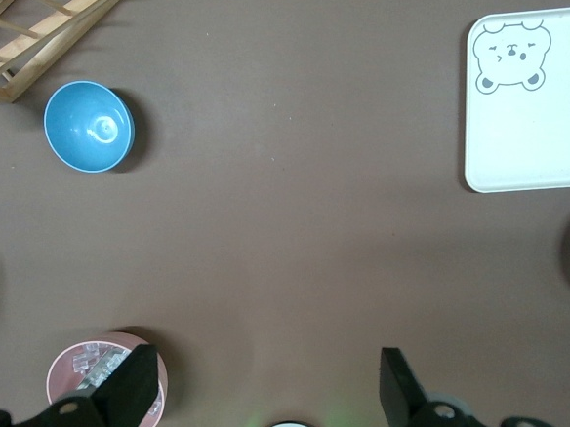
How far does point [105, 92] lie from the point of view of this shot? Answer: 58.2 cm.
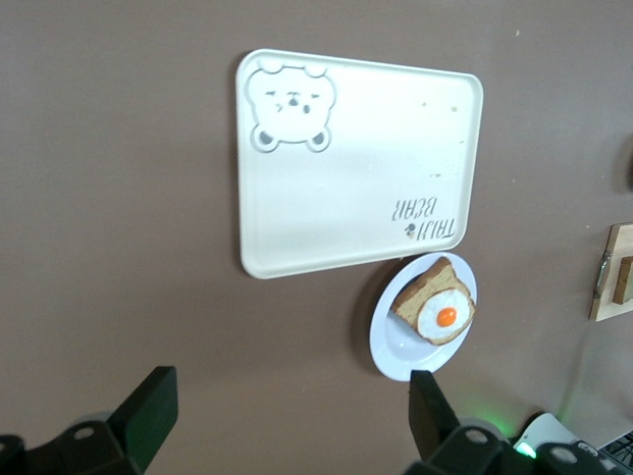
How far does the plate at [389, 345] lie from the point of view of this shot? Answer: 61.5 cm.
